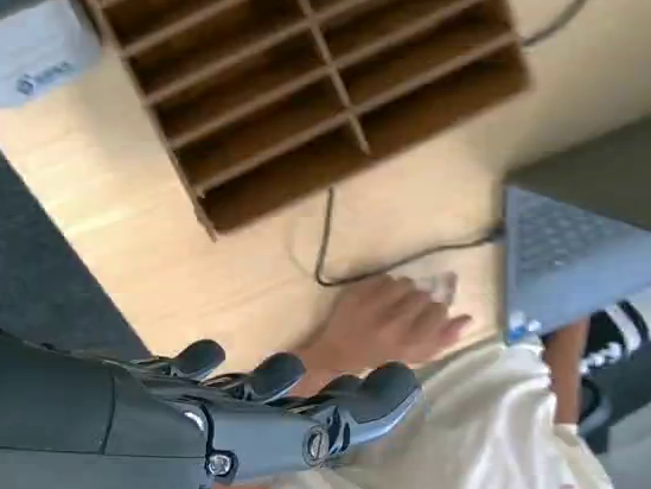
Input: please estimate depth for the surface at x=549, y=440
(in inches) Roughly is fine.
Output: 29 in
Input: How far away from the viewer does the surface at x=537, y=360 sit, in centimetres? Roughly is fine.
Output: 80 cm
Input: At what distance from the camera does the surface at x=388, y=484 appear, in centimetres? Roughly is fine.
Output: 65 cm
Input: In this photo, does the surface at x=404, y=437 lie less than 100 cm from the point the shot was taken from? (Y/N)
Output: Y
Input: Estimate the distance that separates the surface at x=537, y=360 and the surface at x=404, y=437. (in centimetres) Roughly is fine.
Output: 25 cm
